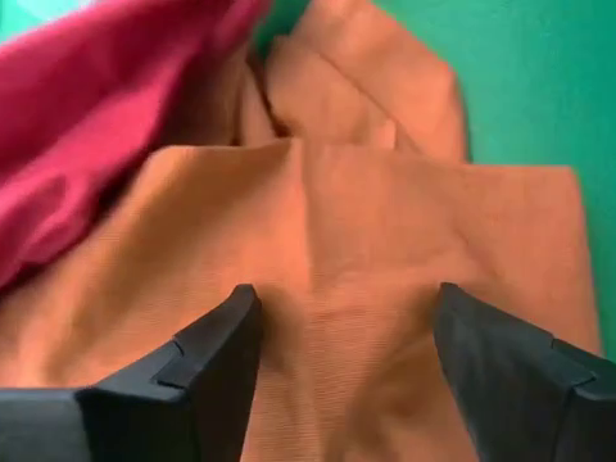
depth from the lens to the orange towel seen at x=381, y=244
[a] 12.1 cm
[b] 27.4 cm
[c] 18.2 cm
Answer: a
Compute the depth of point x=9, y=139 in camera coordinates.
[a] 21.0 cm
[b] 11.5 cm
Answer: b
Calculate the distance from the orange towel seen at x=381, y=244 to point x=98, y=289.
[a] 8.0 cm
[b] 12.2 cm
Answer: a
